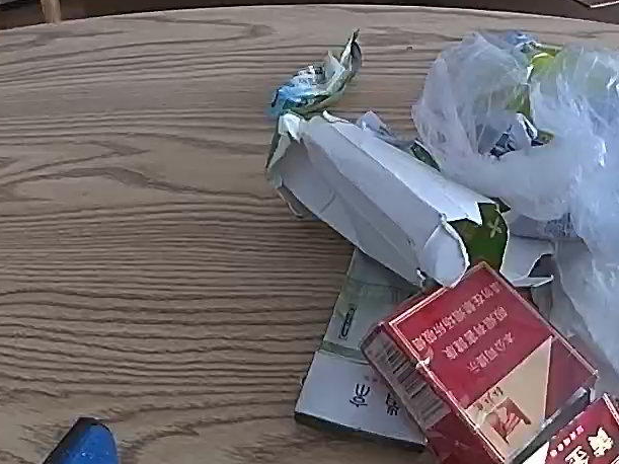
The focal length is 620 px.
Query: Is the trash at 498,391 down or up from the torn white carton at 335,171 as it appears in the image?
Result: down
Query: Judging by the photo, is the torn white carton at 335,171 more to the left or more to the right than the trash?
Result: left
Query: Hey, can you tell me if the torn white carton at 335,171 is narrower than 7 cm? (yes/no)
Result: yes
